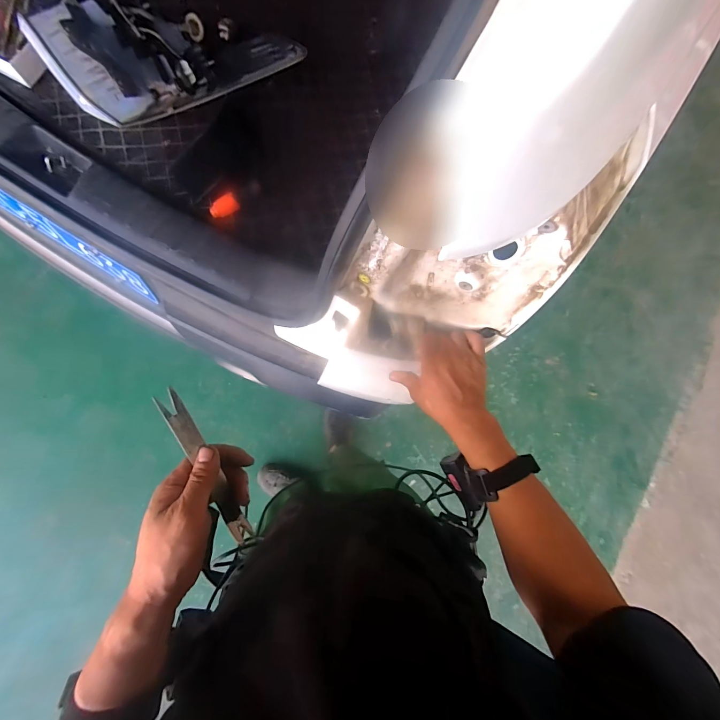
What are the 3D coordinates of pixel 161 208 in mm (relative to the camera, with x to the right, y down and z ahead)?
(-372, -285, 627)

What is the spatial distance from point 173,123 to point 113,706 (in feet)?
2.857

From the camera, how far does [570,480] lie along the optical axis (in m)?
1.436

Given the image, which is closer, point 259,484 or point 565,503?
point 259,484

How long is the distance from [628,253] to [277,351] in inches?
79.58

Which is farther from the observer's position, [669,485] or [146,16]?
[669,485]

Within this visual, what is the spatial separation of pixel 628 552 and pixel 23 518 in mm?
2450

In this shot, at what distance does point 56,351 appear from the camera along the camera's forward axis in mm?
1353

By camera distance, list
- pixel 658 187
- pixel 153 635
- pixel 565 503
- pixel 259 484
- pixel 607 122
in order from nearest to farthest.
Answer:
pixel 153 635, pixel 607 122, pixel 259 484, pixel 565 503, pixel 658 187

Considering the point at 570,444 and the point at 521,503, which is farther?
the point at 570,444

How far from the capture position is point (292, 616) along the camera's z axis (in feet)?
0.919

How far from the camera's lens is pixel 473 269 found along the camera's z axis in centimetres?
43.3

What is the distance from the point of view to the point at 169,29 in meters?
0.600

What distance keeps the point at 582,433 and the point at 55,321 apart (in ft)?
7.623

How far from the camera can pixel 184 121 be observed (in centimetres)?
67.5

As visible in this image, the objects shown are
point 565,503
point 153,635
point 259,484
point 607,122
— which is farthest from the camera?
point 565,503

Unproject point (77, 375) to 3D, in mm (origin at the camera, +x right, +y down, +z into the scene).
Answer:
(-1134, 63, 1342)

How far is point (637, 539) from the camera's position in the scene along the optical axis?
150.7cm

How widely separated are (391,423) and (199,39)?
1.248m

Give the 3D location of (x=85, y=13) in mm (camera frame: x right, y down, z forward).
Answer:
(-438, -554, 533)

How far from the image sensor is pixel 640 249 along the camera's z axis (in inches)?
69.41

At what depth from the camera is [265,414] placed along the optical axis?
4.504ft

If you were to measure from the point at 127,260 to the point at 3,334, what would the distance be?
118.6 centimetres
